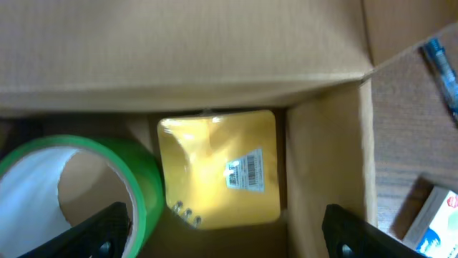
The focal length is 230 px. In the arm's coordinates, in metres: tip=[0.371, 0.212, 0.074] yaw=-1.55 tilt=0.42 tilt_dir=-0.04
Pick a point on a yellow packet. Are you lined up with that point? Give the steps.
Yellow packet: pixel (222, 175)
Where the gripper would land: (224, 179)
Error right in the picture ≈ -0.002 m
Error up in the picture ≈ 0.002 m
Picture right, in the arm's axes = (cos(yaw), sin(yaw)) = (cos(-1.55), sin(-1.55)) = (0.021, -1.000)
Picture up, in the arm's axes = (-sin(yaw), cos(yaw)) = (1.000, 0.021)
Move = error right × picture right + error up × picture up = -0.002 × (0.021, -1.000) + 0.002 × (1.000, 0.021) = (0.002, 0.002) m
Goal = tip + move = (0.371, 0.212) + (0.002, 0.002) = (0.373, 0.214) m
Length of the move = √(0.002² + 0.002²) = 0.003 m
Lined up (within 0.02 m)? 0.003 < 0.02, so yes
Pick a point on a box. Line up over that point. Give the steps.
Box: pixel (325, 165)
Where the gripper would land: (224, 179)
Error right in the picture ≈ 0.048 m
Error up in the picture ≈ 0.017 m
Picture right, in the arm's axes = (cos(yaw), sin(yaw)) = (cos(-1.55), sin(-1.55)) = (0.021, -1.000)
Picture up, in the arm's axes = (-sin(yaw), cos(yaw)) = (1.000, 0.021)
Move = error right × picture right + error up × picture up = 0.048 × (0.021, -1.000) + 0.017 × (1.000, 0.021) = (0.018, -0.048) m
Goal = tip + move = (0.371, 0.212) + (0.018, -0.048) = (0.389, 0.164) m
Length of the move = √(0.018² + (-0.048)²) = 0.051 m
Lined up before the move (within 0.02 m)? 0.051 ≥ 0.02, so no
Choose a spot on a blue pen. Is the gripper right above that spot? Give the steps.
Blue pen: pixel (440, 61)
Where the gripper would land: (224, 179)
Error right in the picture ≈ 0.163 m
Error up in the picture ≈ 0.086 m
Picture right, in the arm's axes = (cos(yaw), sin(yaw)) = (cos(-1.55), sin(-1.55)) = (0.021, -1.000)
Picture up, in the arm's axes = (-sin(yaw), cos(yaw)) = (1.000, 0.021)
Move = error right × picture right + error up × picture up = 0.163 × (0.021, -1.000) + 0.086 × (1.000, 0.021) = (0.089, -0.161) m
Goal = tip + move = (0.371, 0.212) + (0.089, -0.161) = (0.460, 0.051) m
Length of the move = √(0.089² + (-0.161)²) = 0.184 m
Lined up (within 0.02 m)? 0.184 ≥ 0.02, so no
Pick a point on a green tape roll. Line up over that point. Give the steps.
Green tape roll: pixel (147, 187)
Where the gripper would land: (224, 179)
Error right in the picture ≈ -0.047 m
Error up in the picture ≈ -0.001 m
Picture right, in the arm's axes = (cos(yaw), sin(yaw)) = (cos(-1.55), sin(-1.55)) = (0.021, -1.000)
Picture up, in the arm's axes = (-sin(yaw), cos(yaw)) = (1.000, 0.021)
Move = error right × picture right + error up × picture up = -0.047 × (0.021, -1.000) + (-0.001) × (1.000, 0.021) = (-0.002, 0.047) m
Goal = tip + move = (0.371, 0.212) + (-0.002, 0.047) = (0.369, 0.259) m
Length of the move = √((-0.002)² + 0.047²) = 0.047 m
Lined up before the move (within 0.02 m)? 0.047 ≥ 0.02, so no
